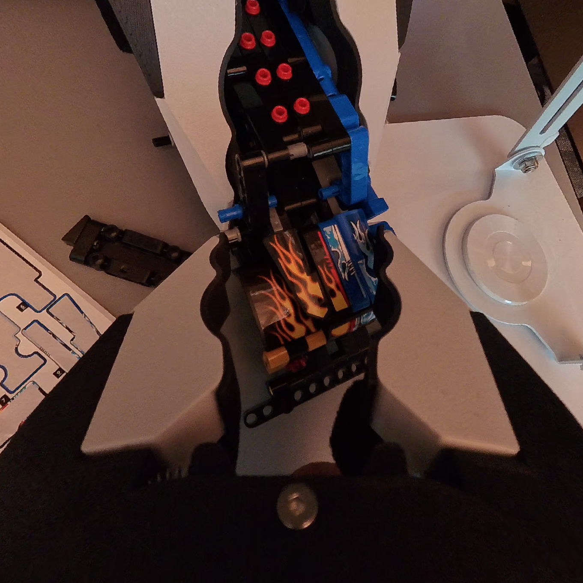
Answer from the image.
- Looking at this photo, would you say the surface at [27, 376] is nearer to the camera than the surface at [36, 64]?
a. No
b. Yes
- b
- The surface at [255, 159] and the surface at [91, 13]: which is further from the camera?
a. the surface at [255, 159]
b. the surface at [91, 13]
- b
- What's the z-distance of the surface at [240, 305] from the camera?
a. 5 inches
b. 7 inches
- b
